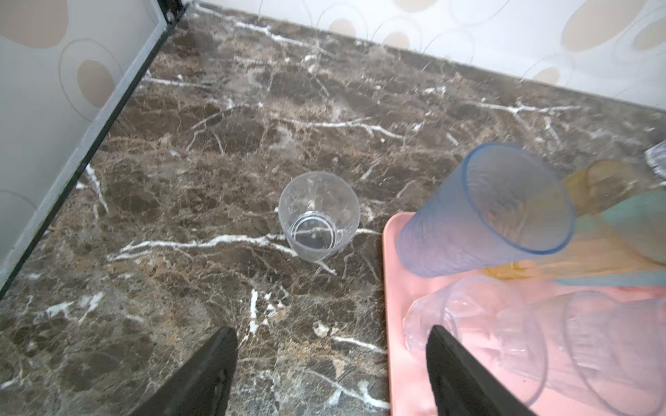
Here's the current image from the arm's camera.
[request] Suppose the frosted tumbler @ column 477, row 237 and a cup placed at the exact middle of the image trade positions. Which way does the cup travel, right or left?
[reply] right
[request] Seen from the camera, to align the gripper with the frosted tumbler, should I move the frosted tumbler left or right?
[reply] left
